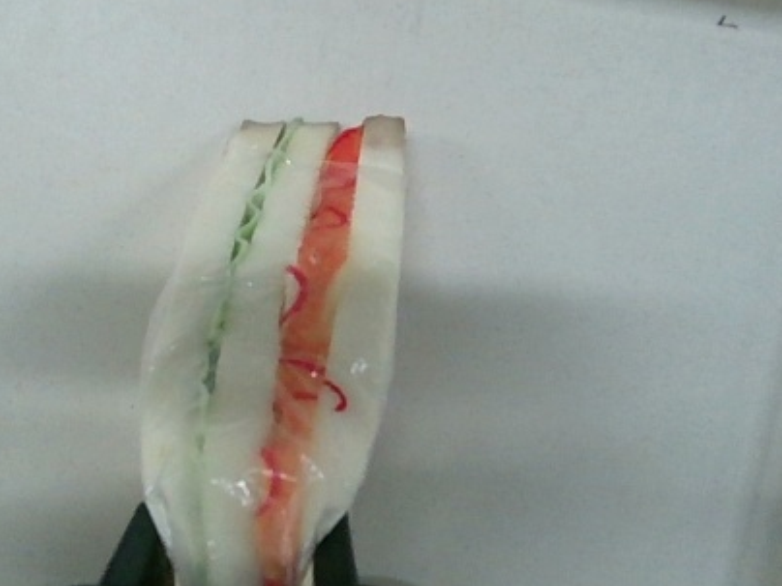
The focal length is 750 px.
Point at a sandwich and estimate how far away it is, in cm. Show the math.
Pixel: (275, 351)
Endpoints: (140, 423), (371, 444)
Size in pixels = √((371 − 140)² + (444 − 423)²) = 232 px
Real size ≈ 4.3 cm
Depth = focal length × real size ÷ size in pixels = 750 × 4.3 ÷ 232 = 13.9 cm
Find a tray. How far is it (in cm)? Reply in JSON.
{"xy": [606, 213], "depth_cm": 21.9}
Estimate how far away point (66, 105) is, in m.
0.199
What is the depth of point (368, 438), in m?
0.140
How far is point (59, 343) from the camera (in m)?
0.210
